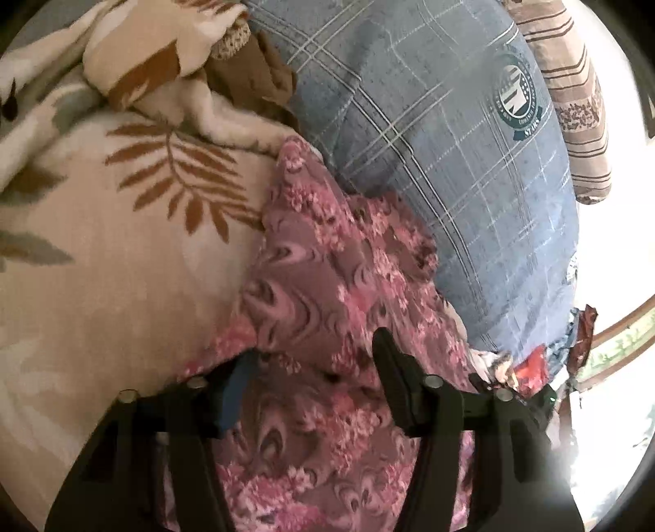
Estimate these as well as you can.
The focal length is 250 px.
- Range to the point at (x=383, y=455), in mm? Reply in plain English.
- The point at (x=383, y=455) is at a depth of 126 millimetres.
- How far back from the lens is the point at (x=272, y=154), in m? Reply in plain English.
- Measured from the camera, the point at (x=272, y=154) is 0.203 metres away.
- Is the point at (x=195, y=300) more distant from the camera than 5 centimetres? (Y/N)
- Y
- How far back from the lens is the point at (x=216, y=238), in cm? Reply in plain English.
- The point at (x=216, y=238) has a depth from the camera of 13.3 centimetres.
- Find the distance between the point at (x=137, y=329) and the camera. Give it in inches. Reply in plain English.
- The distance from the camera to the point at (x=137, y=329) is 3.2 inches.
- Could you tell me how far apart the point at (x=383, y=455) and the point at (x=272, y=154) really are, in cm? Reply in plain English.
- The distance separating the point at (x=383, y=455) and the point at (x=272, y=154) is roughly 24.7 centimetres.
